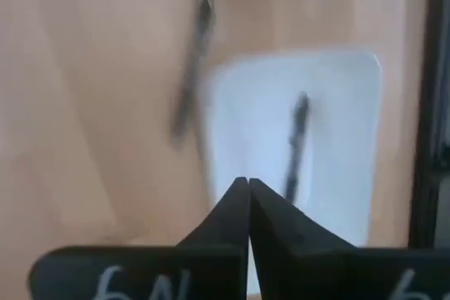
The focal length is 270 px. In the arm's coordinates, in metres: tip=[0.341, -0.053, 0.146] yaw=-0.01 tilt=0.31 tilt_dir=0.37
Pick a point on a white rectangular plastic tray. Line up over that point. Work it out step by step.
White rectangular plastic tray: at (350, 125)
Spot straight below the gripper: (187, 129)
Gap right in the picture ≈ 0.191 m
Gap up in the picture ≈ -0.004 m
Picture right, in the arm's axes = (cos(yaw), sin(yaw)) = (cos(-0.01), sin(-0.01)) = (1.000, -0.010)
Picture up, in the arm's axes = (-sin(yaw), cos(yaw)) = (0.010, 1.000)
Move = gap right × picture right + gap up × picture up = 0.191 × (1.000, -0.010) + (-0.004) × (0.010, 1.000) = (0.191, -0.006) m
Goal = tip + move = (0.341, -0.053) + (0.191, -0.006) = (0.532, -0.059) m
Length of the move = √(0.191² + (-0.006)²) = 0.191 m
Already lined up (within 0.02 m)? 0.191 ≥ 0.02, so no
